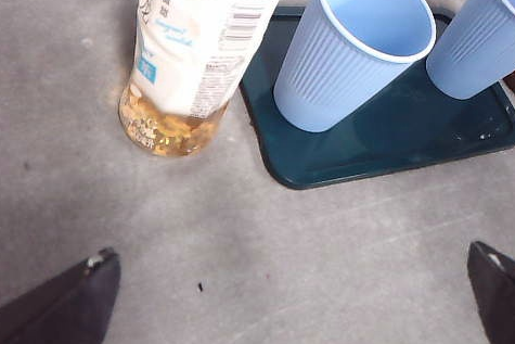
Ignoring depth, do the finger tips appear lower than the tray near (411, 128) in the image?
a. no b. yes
b.
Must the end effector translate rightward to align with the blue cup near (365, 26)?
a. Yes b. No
a.
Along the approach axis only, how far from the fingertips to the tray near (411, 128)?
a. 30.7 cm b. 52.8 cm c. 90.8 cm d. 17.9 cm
a.
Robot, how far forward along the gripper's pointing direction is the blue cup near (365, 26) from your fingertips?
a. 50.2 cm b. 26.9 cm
b.
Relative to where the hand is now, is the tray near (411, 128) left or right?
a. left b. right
b.
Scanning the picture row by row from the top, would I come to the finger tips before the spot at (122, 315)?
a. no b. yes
b.
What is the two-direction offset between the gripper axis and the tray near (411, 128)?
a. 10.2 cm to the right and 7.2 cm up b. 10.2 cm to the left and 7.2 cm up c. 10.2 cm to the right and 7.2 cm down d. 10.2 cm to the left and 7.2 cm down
c.
